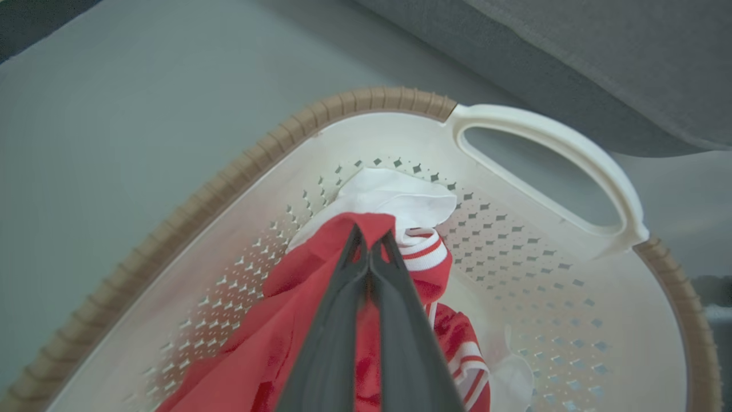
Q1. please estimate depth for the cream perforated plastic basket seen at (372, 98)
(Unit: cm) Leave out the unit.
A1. 12.8

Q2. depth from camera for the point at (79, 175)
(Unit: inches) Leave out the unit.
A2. 9.0

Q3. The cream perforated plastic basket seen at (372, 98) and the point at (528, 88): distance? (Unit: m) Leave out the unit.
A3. 0.196

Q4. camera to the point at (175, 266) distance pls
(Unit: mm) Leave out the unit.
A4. 107

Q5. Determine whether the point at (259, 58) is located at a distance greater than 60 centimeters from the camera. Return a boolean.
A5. False

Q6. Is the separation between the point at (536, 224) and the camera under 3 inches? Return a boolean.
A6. False

